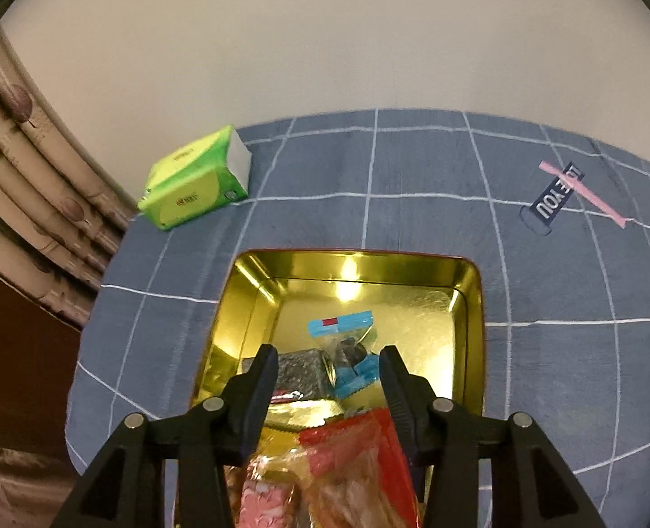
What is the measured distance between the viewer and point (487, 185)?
0.791 feet

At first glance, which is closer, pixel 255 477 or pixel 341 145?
pixel 255 477

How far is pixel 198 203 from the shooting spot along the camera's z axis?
0.980 feet

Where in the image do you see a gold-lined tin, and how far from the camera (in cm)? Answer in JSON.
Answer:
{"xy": [468, 299], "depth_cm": 17.7}

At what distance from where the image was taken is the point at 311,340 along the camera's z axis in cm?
20.4

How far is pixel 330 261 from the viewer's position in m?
0.199

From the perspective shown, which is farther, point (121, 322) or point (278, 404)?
point (121, 322)

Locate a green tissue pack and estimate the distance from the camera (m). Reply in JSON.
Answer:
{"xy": [197, 178], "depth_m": 0.270}

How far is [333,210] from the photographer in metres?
0.267

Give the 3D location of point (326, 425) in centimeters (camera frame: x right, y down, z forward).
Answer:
(0.1, 9.6, 14.5)

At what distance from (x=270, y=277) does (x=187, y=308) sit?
98 mm

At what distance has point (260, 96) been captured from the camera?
0.364 m

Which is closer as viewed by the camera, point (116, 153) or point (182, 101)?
point (182, 101)

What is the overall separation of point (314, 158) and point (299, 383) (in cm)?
25.5

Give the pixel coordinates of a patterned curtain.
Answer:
[25,169]

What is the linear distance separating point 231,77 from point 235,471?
475 millimetres

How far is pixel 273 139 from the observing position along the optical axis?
1.201 ft

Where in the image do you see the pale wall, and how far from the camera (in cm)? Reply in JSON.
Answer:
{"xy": [332, 46], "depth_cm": 28.1}

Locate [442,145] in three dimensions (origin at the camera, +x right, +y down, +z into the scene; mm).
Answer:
(136, -139, 282)

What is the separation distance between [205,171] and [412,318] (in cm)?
24.9

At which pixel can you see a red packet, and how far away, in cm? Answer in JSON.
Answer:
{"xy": [369, 452], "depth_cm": 11.6}

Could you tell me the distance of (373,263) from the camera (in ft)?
0.621

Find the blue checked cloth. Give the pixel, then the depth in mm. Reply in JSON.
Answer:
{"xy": [422, 169], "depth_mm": 270}
